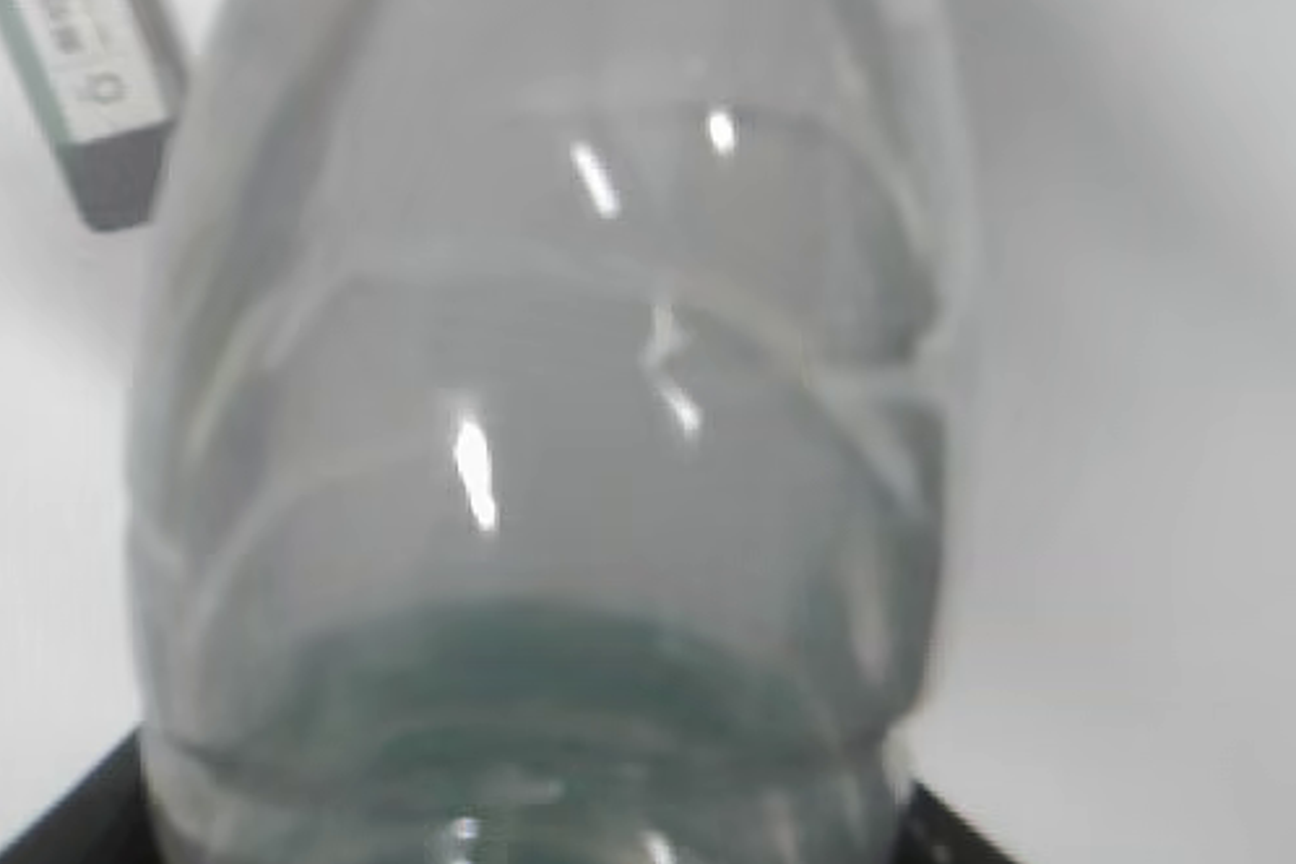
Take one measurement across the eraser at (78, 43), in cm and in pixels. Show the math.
Physical span ~ 2.1 cm
Edges: (14, 66), (166, 13)
Apparent span = sqrt((166 - 14)**2 + (66 - 13)**2) = 161 px
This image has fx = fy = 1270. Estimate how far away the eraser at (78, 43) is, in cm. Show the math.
Distance from the camera = focal length * physical span / apparent span = 1270 * 2.1 / 161 = 16.6 cm
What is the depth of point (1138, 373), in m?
0.157
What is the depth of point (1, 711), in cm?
20.4
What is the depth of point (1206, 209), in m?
0.147
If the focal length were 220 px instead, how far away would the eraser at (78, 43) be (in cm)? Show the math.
Distance from the camera = focal length * physical span / apparent span = 220 * 2.1 / 161 = 2.9 cm
